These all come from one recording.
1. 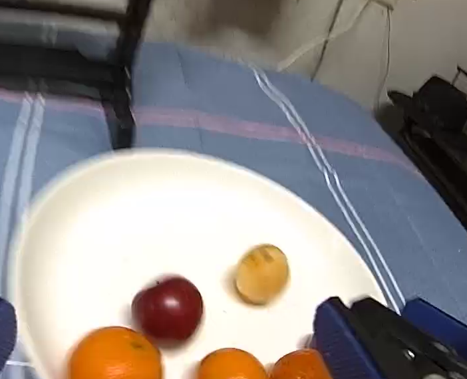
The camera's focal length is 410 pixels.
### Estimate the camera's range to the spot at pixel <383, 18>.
115.9 cm

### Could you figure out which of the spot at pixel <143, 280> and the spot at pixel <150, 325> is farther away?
the spot at pixel <143, 280>

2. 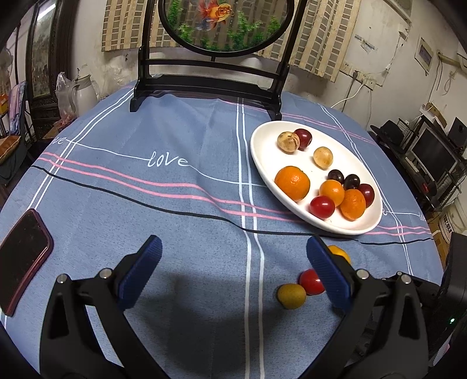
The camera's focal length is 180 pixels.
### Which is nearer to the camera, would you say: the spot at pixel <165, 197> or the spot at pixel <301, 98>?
the spot at pixel <165, 197>

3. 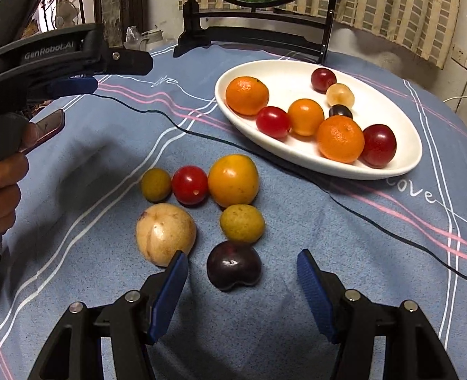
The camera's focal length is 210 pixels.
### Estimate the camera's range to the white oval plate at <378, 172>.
13.2 cm

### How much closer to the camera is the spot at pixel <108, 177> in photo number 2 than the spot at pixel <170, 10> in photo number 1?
79.0 cm

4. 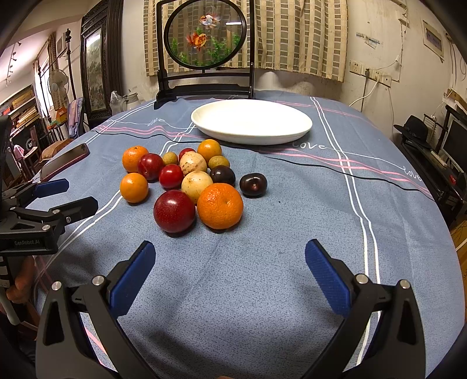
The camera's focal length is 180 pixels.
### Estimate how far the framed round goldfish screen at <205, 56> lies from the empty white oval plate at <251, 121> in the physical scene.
34.2 cm

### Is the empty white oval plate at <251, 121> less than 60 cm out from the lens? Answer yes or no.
yes

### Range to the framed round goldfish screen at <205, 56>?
48.2 cm

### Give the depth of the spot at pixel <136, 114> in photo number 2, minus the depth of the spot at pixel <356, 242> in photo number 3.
19.2 cm

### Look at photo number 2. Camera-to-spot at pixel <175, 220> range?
18.3 cm

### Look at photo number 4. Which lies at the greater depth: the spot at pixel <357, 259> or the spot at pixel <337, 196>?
the spot at pixel <337, 196>

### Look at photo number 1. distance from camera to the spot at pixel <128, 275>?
25.1 cm

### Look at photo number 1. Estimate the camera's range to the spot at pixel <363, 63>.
124.1 cm

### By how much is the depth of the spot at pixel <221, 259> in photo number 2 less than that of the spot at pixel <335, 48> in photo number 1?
101.8 cm

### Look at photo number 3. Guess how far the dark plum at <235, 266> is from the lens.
10.8 cm

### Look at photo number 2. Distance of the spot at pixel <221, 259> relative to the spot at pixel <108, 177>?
17.7 cm

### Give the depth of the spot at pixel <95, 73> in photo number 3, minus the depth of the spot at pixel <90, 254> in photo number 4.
-4.1 cm

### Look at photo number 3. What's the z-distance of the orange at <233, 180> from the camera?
13.6 cm

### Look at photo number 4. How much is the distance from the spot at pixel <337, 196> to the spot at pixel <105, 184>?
33.4 cm

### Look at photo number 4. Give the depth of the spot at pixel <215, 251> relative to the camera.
15.3 cm

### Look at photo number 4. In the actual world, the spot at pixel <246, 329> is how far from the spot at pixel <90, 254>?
16.4 cm

